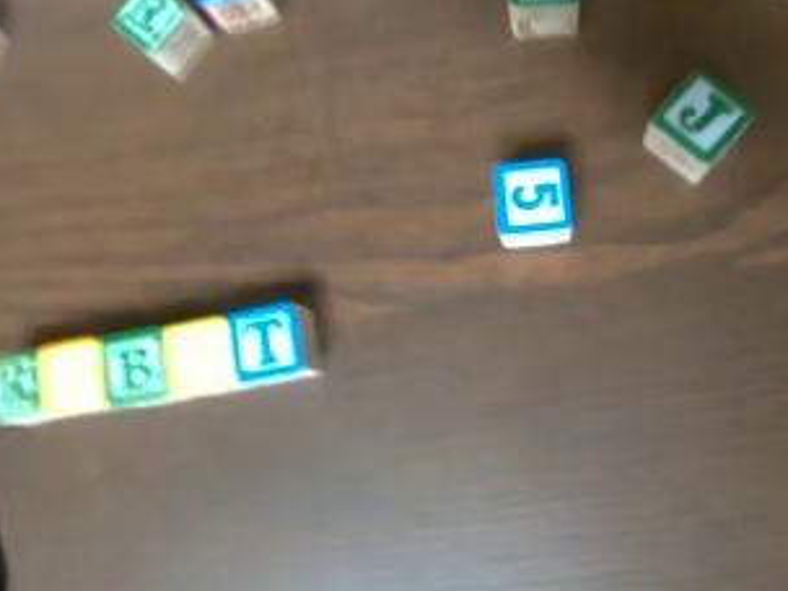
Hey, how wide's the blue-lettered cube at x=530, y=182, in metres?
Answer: 0.032 meters
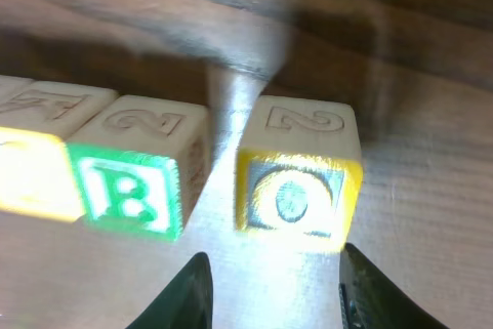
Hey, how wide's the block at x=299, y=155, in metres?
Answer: 0.029 meters
